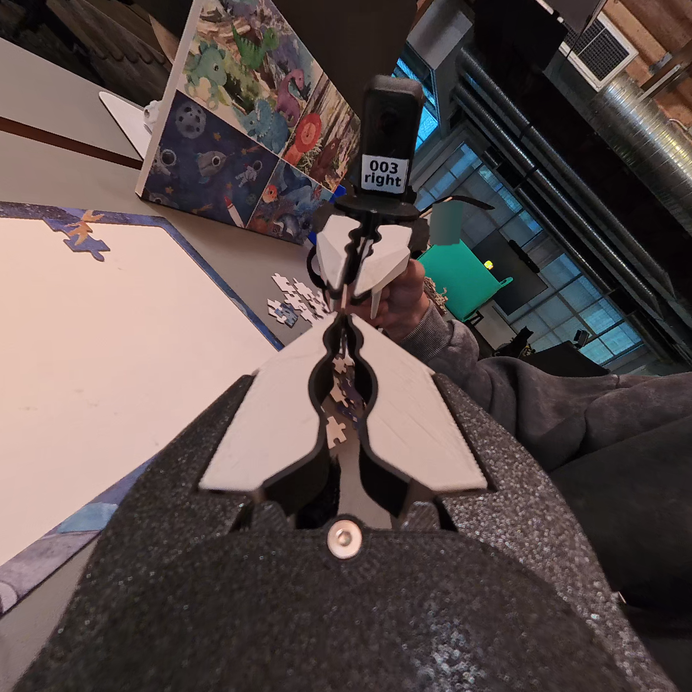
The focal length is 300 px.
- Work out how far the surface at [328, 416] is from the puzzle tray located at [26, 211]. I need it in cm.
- 28.4 centimetres
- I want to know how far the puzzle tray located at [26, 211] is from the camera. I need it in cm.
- 21.4 centimetres
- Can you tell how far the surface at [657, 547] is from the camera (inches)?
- 9.6 inches
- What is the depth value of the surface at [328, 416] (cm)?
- 30.9 centimetres
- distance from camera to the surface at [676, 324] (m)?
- 4.327 metres
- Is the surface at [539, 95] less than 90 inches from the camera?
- no
